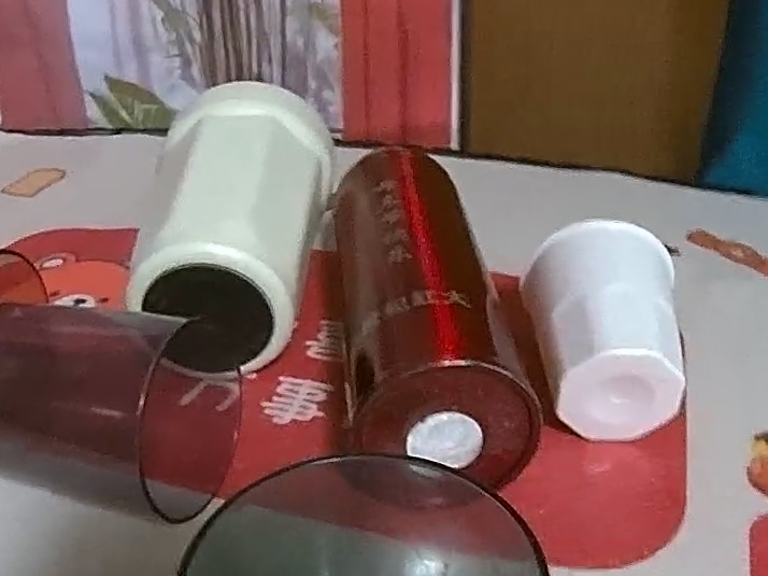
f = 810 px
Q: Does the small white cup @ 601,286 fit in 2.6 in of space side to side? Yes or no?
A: Yes
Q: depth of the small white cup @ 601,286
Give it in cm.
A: About 28.7 cm
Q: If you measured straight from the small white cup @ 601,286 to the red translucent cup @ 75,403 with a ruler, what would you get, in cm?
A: About 18.9 cm
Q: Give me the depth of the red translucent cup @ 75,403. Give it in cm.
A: About 24.5 cm
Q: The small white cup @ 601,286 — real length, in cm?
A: About 8.7 cm
